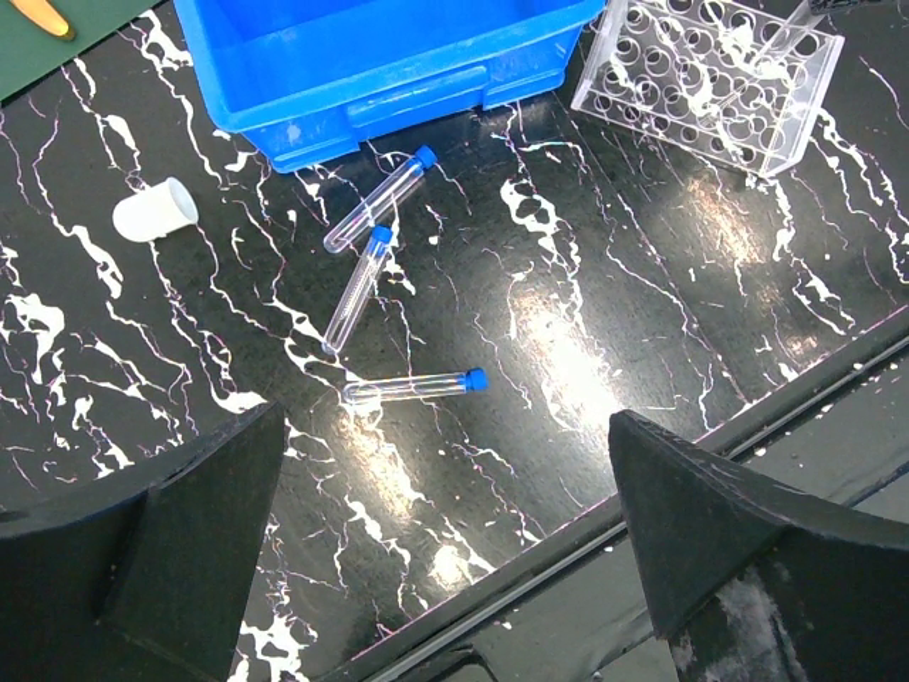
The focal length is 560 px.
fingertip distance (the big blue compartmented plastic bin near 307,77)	281 mm
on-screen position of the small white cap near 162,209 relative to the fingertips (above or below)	above
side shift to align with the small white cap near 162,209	171 mm to the left
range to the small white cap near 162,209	322 mm
